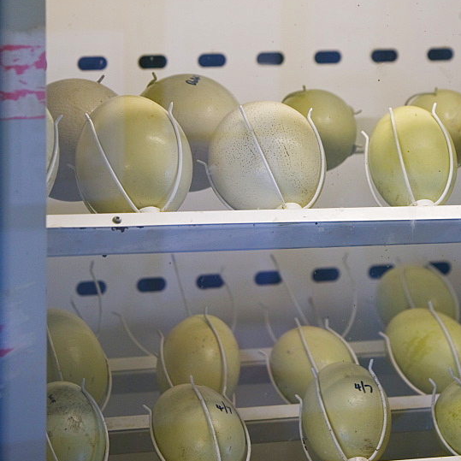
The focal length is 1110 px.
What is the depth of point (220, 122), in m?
1.248
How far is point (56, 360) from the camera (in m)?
1.224
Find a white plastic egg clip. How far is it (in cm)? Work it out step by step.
Location: (269, 172)
Edge pixels: (197, 160), (324, 172)
Apparent span = sqrt((324 - 197)^2 + (172 - 160)^2) = 128 px
True span ≈ 14.2 cm
Depth = focal length * true span / apparent span = 1110 * 14.2 / 128 = 123.1 cm
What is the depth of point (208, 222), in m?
1.188
